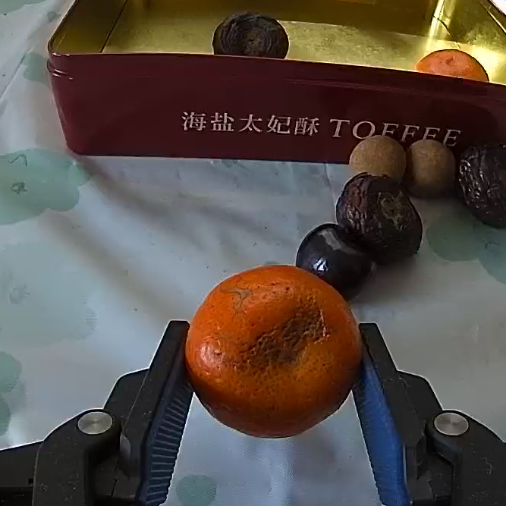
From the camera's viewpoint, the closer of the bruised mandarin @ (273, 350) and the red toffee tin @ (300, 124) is the bruised mandarin.
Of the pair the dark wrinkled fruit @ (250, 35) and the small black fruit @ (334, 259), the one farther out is the dark wrinkled fruit.
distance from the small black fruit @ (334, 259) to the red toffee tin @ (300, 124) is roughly 6.5 cm
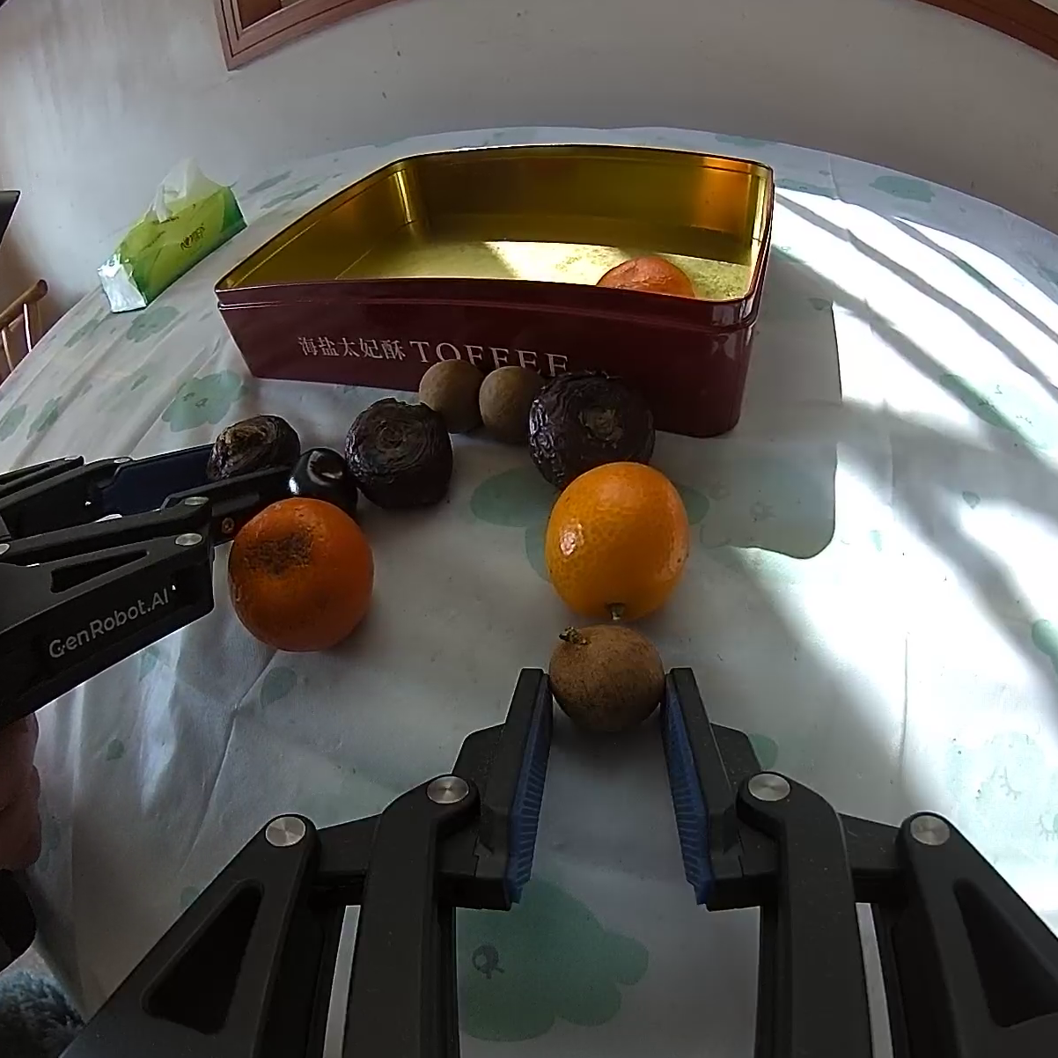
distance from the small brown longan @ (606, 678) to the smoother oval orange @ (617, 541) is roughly 3.0 cm
